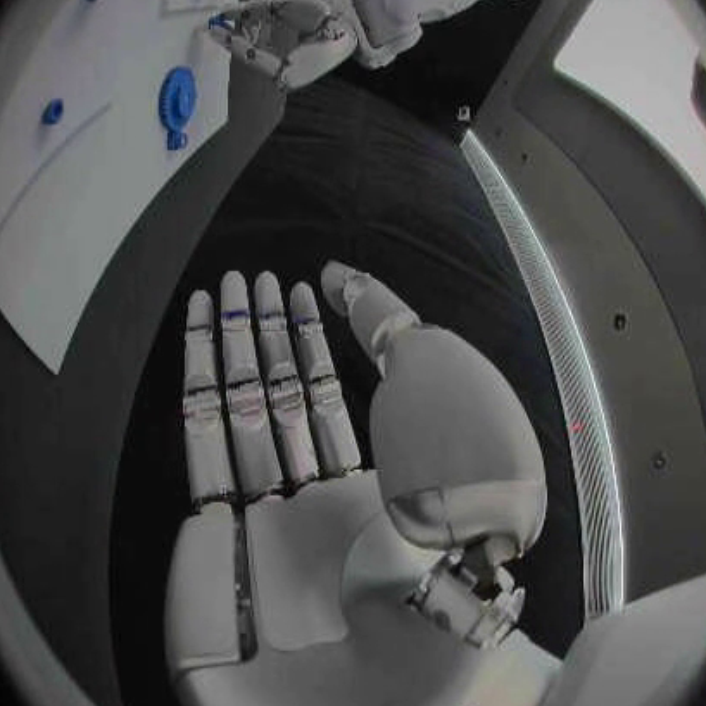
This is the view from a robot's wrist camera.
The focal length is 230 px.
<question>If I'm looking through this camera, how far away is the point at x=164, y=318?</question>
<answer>27.2 cm</answer>
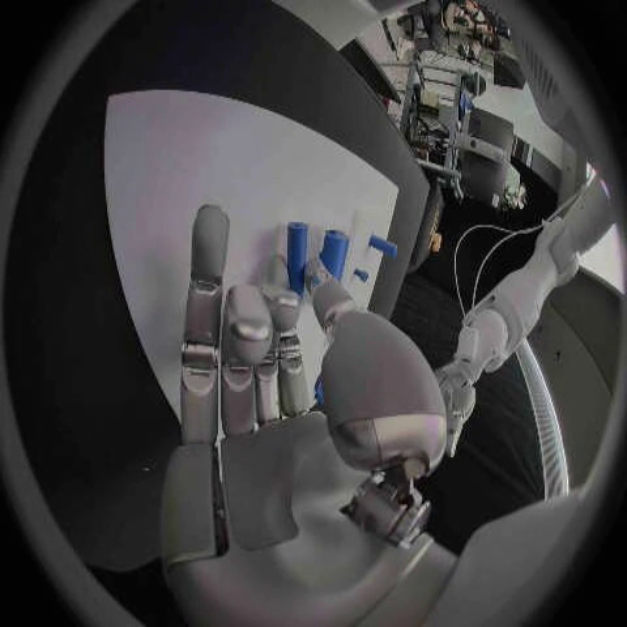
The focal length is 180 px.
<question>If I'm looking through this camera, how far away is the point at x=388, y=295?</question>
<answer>55.2 cm</answer>
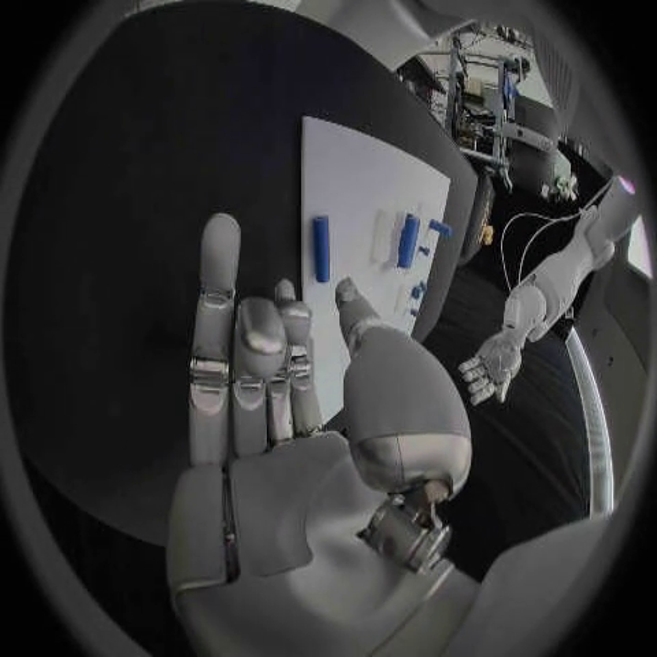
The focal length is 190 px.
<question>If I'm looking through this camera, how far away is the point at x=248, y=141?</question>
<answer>9.6 cm</answer>
